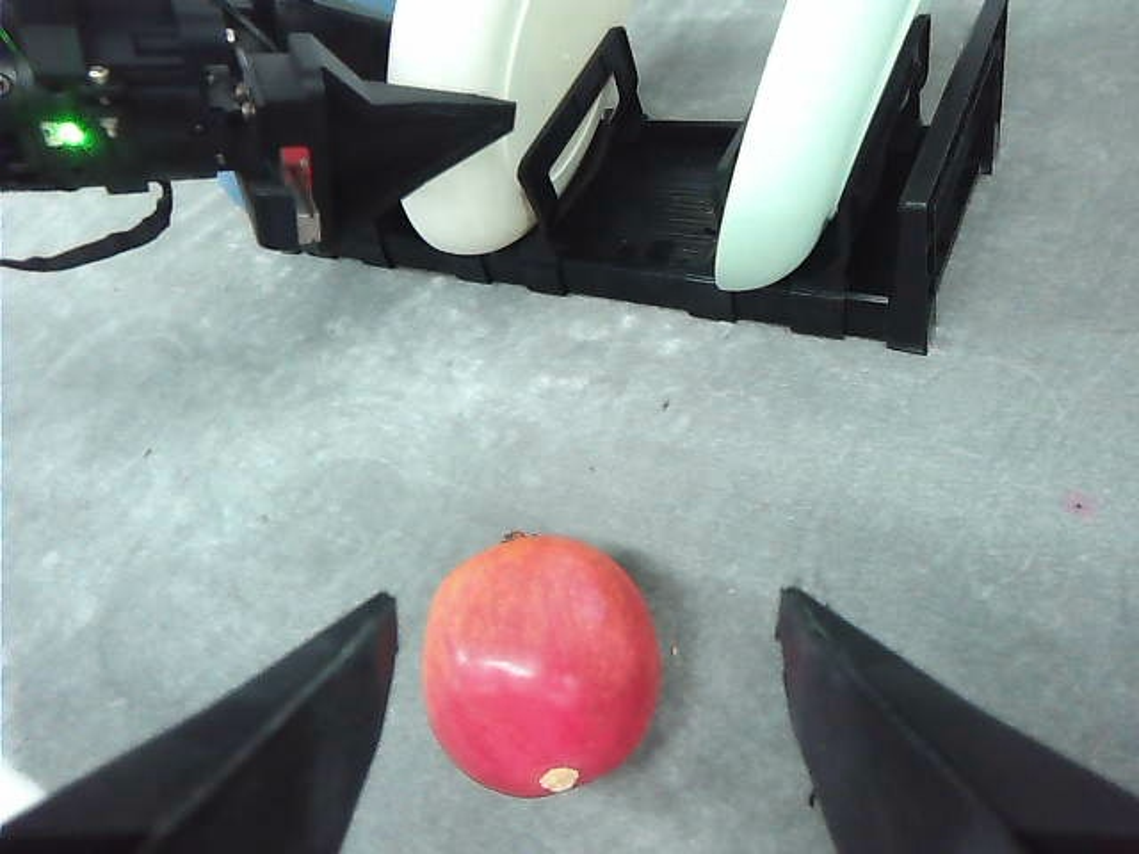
How broad is the pomegranate at <543, 662>? [mm] -> 74 mm wide.
I want to know how far the pomegranate at <543, 662> is from the camera. [mm] -> The pomegranate at <543, 662> sits about 228 mm away.
